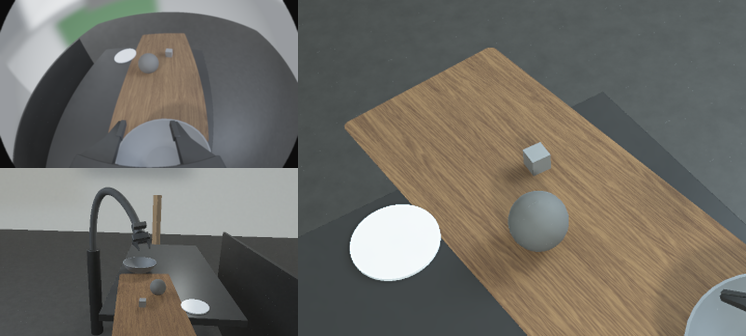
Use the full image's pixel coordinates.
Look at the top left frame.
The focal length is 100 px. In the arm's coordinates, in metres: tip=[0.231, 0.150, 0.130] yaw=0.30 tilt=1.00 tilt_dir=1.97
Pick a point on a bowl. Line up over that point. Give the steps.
Bowl: at (154, 144)
Where the gripper would land if it went straight down: (156, 137)
Error right in the image ~ -0.006 m
Error up in the image ~ -0.017 m
Image right, in the arm's axes = (cos(yaw), sin(yaw)) = (cos(0.30), sin(0.30)) = (0.955, 0.296)
Image up, in the arm's axes = (-sin(yaw), cos(yaw)) = (-0.296, 0.955)
Move = error right * image right + error up * image up = -0.006 * (0.955, 0.296) + (-0.017) * (-0.296, 0.955) = (-0.001, -0.018) m
Target = tip + move = (0.231, 0.150) + (-0.001, -0.018) = (0.230, 0.132) m
Distance to move = sqrt((-0.001)**2 + (-0.018)**2) = 0.018 m
Lined up before the move (within 0.02 m)? 0.018 < 0.02, so yes
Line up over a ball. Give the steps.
Ball: at (148, 63)
Where the gripper would land if it went straight down: (156, 137)
Error right in the image ~ -0.012 m
Error up in the image ~ 0.193 m
Image right, in the arm's axes = (cos(yaw), sin(yaw)) = (cos(0.30), sin(0.30)) = (0.955, 0.296)
Image up, in the arm's axes = (-sin(yaw), cos(yaw)) = (-0.296, 0.955)
Move = error right * image right + error up * image up = -0.012 * (0.955, 0.296) + 0.193 * (-0.296, 0.955) = (-0.069, 0.181) m
Target = tip + move = (0.231, 0.150) + (-0.069, 0.181) = (0.162, 0.331) m
Distance to move = sqrt((-0.069)**2 + 0.181**2) = 0.194 m
Lined up before the move (within 0.02 m)? 0.194 >= 0.02, so no
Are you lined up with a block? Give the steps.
Block: at (168, 53)
Where the gripper would land if it went straight down: (156, 137)
Error right in the image ~ 0.061 m
Error up in the image ~ 0.284 m
Image right, in the arm's axes = (cos(yaw), sin(yaw)) = (cos(0.30), sin(0.30)) = (0.955, 0.296)
Image up, in the arm's axes = (-sin(yaw), cos(yaw)) = (-0.296, 0.955)
Move = error right * image right + error up * image up = 0.061 * (0.955, 0.296) + 0.284 * (-0.296, 0.955) = (-0.026, 0.289) m
Target = tip + move = (0.231, 0.150) + (-0.026, 0.289) = (0.205, 0.439) m
Distance to move = sqrt((-0.026)**2 + 0.289**2) = 0.290 m
Lined up (within 0.02 m)? 0.290 >= 0.02, so no
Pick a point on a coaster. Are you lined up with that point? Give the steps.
Coaster: at (125, 55)
Where the gripper would land if it went straight down: (156, 137)
Error right in the image ~ -0.125 m
Error up in the image ~ 0.331 m
Image right, in the arm's axes = (cos(yaw), sin(yaw)) = (cos(0.30), sin(0.30)) = (0.955, 0.296)
Image up, in the arm's axes = (-sin(yaw), cos(yaw)) = (-0.296, 0.955)
Move = error right * image right + error up * image up = -0.125 * (0.955, 0.296) + 0.331 * (-0.296, 0.955) = (-0.217, 0.279) m
Target = tip + move = (0.231, 0.150) + (-0.217, 0.279) = (0.014, 0.429) m
Distance to move = sqrt((-0.217)**2 + 0.279**2) = 0.353 m
Lined up (within 0.02 m)? 0.353 >= 0.02, so no
